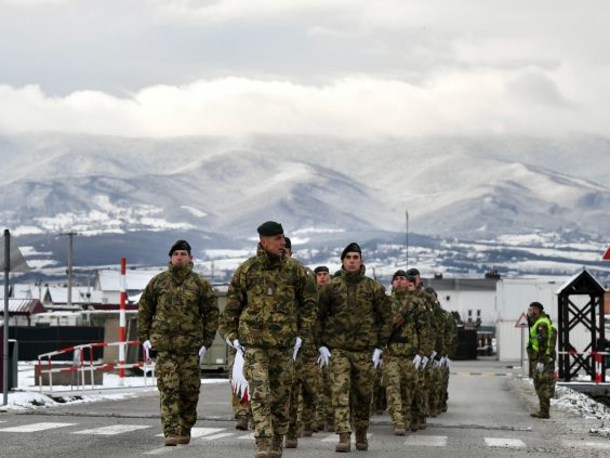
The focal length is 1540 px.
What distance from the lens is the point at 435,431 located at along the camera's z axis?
2040 centimetres

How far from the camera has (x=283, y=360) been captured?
14.6 meters

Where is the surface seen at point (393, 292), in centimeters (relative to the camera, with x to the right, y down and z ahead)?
(120, 87, 2094)

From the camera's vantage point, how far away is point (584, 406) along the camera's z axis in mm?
30965

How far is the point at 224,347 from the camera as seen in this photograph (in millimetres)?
43920

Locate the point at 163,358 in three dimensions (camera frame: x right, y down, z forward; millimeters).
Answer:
(-1430, 1316, 15554)

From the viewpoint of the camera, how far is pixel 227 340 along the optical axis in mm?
14703

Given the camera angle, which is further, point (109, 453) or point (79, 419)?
point (79, 419)

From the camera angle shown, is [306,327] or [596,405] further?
[596,405]

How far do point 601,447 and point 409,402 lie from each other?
3.26 m

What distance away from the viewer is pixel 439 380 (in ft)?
83.9

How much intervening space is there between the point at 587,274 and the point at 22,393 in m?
22.8

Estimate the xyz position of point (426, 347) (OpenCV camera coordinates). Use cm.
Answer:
(166, 161, 2103)

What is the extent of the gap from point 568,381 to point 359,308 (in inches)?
1192

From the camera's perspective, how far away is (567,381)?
149 feet

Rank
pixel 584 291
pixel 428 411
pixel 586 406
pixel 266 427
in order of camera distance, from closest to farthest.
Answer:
pixel 266 427 → pixel 428 411 → pixel 586 406 → pixel 584 291

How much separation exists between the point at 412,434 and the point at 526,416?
679 cm

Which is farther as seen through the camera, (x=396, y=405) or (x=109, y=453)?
(x=396, y=405)

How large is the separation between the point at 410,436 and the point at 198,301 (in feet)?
14.6

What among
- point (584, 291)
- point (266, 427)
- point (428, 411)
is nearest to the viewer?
point (266, 427)

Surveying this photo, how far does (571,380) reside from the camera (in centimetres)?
4673

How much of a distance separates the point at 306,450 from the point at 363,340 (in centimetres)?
128

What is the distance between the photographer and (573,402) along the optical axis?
31697 millimetres
